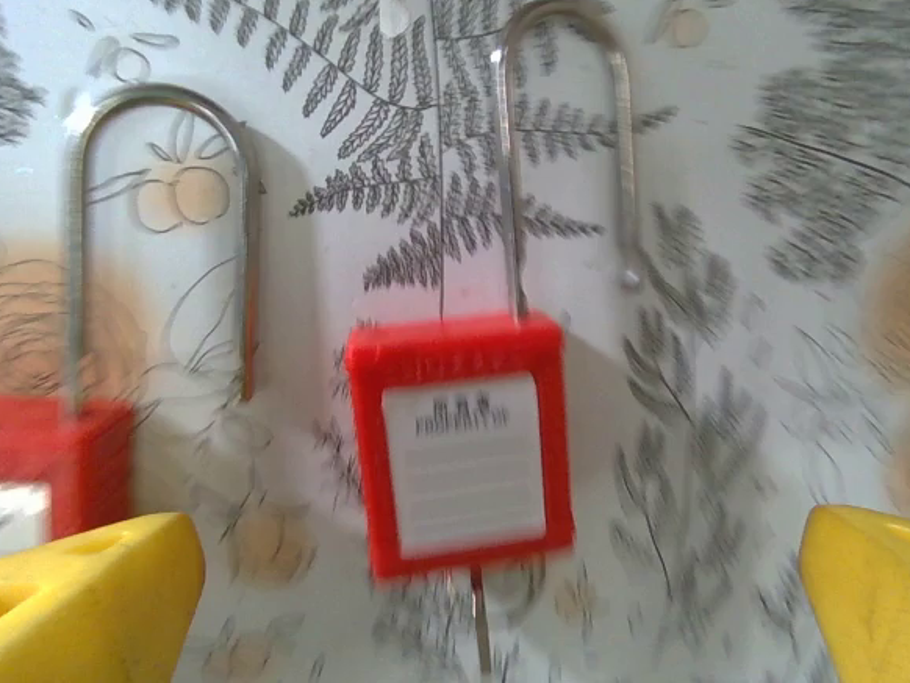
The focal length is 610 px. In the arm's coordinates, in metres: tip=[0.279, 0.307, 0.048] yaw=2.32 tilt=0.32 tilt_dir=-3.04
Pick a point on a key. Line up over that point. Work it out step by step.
Key: pixel (479, 633)
Spot straight below the gripper: (480, 485)
Gap right in the picture ≈ 0.002 m
Gap up in the picture ≈ -0.047 m
Picture right, in the arm's axes = (cos(yaw), sin(yaw)) = (cos(2.32), sin(2.32)) = (-0.681, 0.732)
Picture up, in the arm's axes = (-sin(yaw), cos(yaw)) = (-0.732, -0.681)
Move = gap right · picture right + gap up · picture up = 0.002 · (-0.681, 0.732) + (-0.047) · (-0.732, -0.681) = (0.033, 0.033) m
New position = tip + move = (0.279, 0.307) + (0.033, 0.033) = (0.312, 0.340) m
Length of the move = √(0.033² + 0.033²) = 0.047 m
Lined up to begin with (within 0.02 m)? 0.047 ≥ 0.02, so no
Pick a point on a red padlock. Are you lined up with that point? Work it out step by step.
Red padlock: pixel (463, 441)
Spot straight below the gripper: (480, 485)
Gap right in the picture ≈ -0.003 m
Gap up in the picture ≈ 0.008 m
Picture right, in the arm's axes = (cos(yaw), sin(yaw)) = (cos(2.32), sin(2.32)) = (-0.681, 0.732)
Picture up, in the arm's axes = (-sin(yaw), cos(yaw)) = (-0.732, -0.681)
Move = gap right · picture right + gap up · picture up = -0.003 · (-0.681, 0.732) + 0.008 · (-0.732, -0.681) = (-0.004, -0.008) m
New position = tip + move = (0.279, 0.307) + (-0.004, -0.008) = (0.275, 0.299) m
Length of the move = √((-0.004)² + (-0.008)²) = 0.009 m
Lined up (within 0.02 m)? 0.009 < 0.02, so yes
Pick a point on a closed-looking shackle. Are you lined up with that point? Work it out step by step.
Closed-looking shackle: pixel (154, 230)
Spot straight below the gripper: (480, 485)
Gap right in the picture ≈ -0.058 m
Gap up in the picture ≈ 0.047 m
Picture right, in the arm's axes = (cos(yaw), sin(yaw)) = (cos(2.32), sin(2.32)) = (-0.681, 0.732)
Picture up, in the arm's axes = (-sin(yaw), cos(yaw)) = (-0.732, -0.681)
Move = gap right · picture right + gap up · picture up = -0.058 · (-0.681, 0.732) + 0.047 · (-0.732, -0.681) = (0.005, -0.074) m
New position = tip + move = (0.279, 0.307) + (0.005, -0.074) = (0.284, 0.233) m
Length of the move = √(0.005² + (-0.074)²) = 0.074 m
Lined up (within 0.02 m)? 0.074 ≥ 0.02, so no
